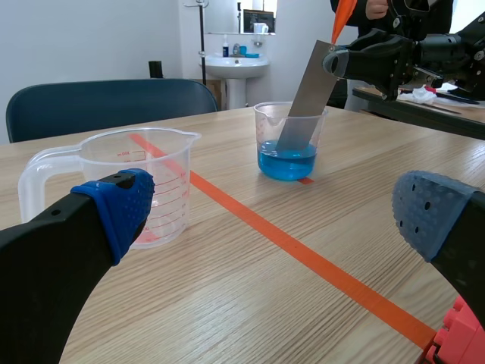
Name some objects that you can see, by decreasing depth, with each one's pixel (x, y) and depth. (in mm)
- wall mirror: [232, 17], 2642 mm
- white cup: [260, 28], 2603 mm
- white pedestal sink: [235, 70], 2270 mm
- white tissue: [421, 95], 817 mm
- dark blue chair: [40, 111], 578 mm
- clear plastic measuring cup: [277, 161], 374 mm
- clear plastic measuring cup: [164, 153], 283 mm

